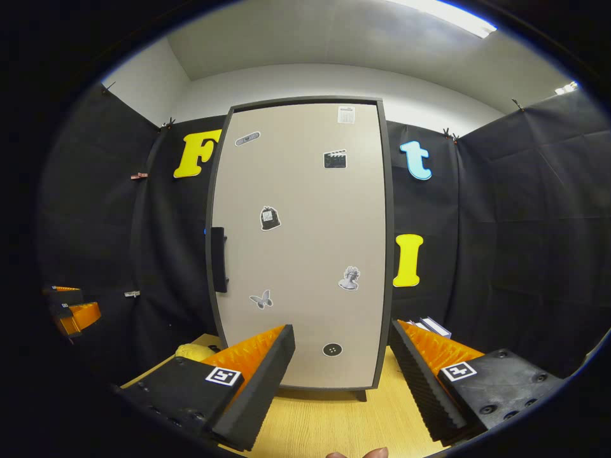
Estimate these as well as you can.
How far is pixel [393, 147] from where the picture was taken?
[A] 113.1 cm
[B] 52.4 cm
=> A
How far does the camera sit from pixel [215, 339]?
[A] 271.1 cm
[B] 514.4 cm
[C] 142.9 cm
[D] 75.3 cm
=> D
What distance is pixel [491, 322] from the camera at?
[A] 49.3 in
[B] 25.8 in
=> B
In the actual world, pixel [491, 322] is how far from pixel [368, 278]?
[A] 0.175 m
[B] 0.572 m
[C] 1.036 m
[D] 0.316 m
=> C
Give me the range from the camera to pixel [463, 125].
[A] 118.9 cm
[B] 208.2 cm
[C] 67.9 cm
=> A
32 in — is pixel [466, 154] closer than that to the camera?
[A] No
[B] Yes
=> A
